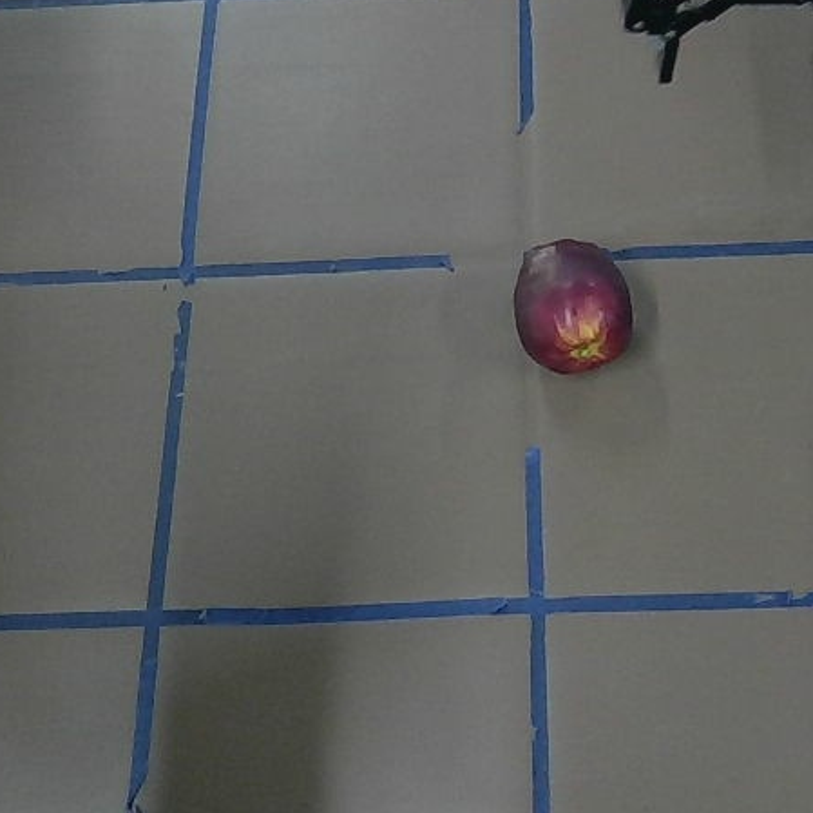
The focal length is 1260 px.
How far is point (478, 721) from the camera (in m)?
0.761
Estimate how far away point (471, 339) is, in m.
0.862
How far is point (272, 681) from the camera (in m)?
0.775
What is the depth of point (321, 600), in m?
0.797
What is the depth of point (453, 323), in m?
0.866
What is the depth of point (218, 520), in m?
0.823
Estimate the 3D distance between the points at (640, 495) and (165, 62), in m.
0.489
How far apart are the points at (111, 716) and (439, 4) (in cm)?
55.7
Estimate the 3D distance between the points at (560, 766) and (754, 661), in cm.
13.3
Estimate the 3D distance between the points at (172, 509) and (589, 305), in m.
0.304
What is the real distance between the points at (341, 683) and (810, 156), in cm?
48.1
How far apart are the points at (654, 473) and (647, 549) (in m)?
0.049
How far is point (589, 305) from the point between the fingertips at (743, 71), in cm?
17.1
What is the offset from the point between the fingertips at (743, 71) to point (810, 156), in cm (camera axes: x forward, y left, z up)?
17.6, -8.2, -3.2
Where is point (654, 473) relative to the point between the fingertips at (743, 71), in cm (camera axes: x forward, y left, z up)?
8.5, 4.1, -24.5
